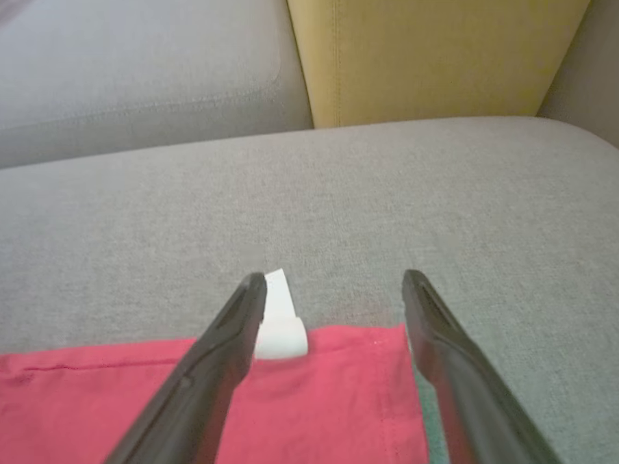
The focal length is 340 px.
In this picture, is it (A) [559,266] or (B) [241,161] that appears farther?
(B) [241,161]

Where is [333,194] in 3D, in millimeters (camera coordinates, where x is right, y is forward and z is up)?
(18, 255, 28)

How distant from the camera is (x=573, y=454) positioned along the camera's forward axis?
5.35 inches

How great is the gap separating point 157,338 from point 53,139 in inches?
15.98

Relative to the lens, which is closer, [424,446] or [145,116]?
[424,446]

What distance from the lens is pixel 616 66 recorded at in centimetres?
35.0

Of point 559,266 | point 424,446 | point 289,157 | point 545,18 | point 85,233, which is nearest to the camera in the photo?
point 424,446

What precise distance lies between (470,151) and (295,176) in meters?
0.156

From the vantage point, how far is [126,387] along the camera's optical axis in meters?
0.162

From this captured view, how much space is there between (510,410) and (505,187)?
23.7 cm

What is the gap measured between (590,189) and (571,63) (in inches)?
9.84

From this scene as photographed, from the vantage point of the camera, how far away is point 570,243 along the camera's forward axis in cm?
21.3

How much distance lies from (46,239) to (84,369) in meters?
0.119

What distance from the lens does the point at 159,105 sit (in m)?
0.450

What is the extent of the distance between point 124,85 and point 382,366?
477 mm

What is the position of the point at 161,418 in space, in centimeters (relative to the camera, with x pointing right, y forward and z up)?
(-2.8, 6.2, -3.5)

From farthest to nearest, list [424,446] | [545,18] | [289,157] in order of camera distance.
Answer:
1. [545,18]
2. [289,157]
3. [424,446]

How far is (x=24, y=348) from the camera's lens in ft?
0.601

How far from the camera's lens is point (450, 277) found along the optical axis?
198 mm

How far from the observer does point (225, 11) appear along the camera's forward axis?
593mm

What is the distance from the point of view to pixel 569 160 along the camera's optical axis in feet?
0.928

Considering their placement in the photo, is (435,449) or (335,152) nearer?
(435,449)

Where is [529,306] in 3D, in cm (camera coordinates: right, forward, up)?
(12.7, 18.3, -4.3)
